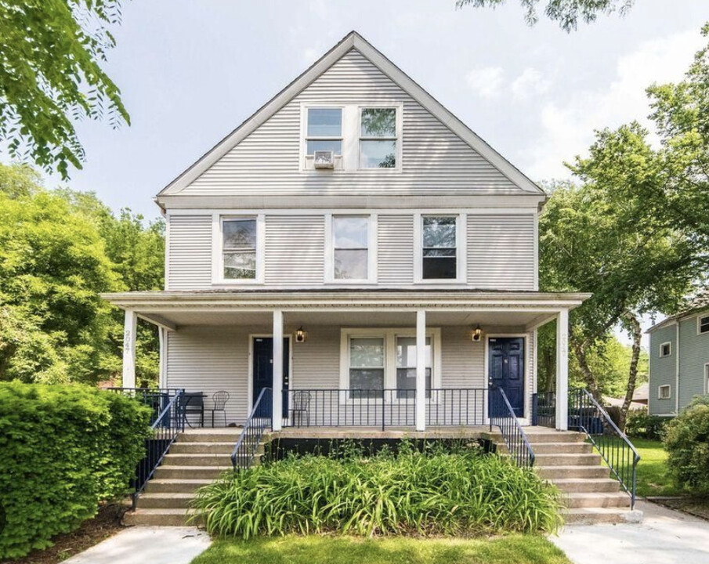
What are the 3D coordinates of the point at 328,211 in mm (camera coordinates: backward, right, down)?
(-10938, -602, -1632)

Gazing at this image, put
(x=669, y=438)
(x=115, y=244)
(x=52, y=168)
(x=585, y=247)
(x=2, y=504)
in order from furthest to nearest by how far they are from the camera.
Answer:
(x=115, y=244) → (x=585, y=247) → (x=669, y=438) → (x=52, y=168) → (x=2, y=504)

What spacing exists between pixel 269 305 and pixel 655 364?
24.8 m

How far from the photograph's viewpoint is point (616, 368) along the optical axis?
141 feet

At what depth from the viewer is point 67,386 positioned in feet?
20.5

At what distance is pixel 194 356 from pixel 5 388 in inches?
214

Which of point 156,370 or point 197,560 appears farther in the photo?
point 156,370

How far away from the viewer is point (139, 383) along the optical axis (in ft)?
83.7

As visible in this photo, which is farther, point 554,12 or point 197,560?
point 554,12

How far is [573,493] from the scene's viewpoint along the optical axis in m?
7.21

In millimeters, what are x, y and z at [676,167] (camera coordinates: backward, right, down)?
(-12305, 8429, -3005)

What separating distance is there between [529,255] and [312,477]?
7.08 meters

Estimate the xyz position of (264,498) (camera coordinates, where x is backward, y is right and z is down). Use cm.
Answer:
(-623, -119, 287)

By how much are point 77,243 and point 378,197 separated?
14546 millimetres

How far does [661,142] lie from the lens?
13422 mm

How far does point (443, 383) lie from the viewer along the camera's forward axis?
34.9 feet

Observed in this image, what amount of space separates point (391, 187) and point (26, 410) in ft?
26.9

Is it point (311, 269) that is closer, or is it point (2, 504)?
point (2, 504)

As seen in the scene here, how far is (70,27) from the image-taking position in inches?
188

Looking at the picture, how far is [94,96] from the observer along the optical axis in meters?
5.78

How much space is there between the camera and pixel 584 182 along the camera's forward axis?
62.5ft

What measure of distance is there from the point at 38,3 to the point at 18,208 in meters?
17.4

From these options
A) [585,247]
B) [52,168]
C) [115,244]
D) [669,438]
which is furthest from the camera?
[115,244]
